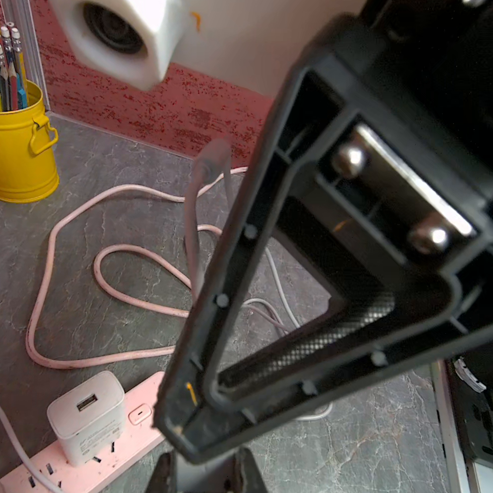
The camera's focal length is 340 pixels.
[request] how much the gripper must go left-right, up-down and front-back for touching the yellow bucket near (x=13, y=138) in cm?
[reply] 22.0 cm left, 4.6 cm up, 35.3 cm forward
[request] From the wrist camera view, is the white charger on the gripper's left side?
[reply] yep
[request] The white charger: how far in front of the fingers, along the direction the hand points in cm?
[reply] 9.3 cm
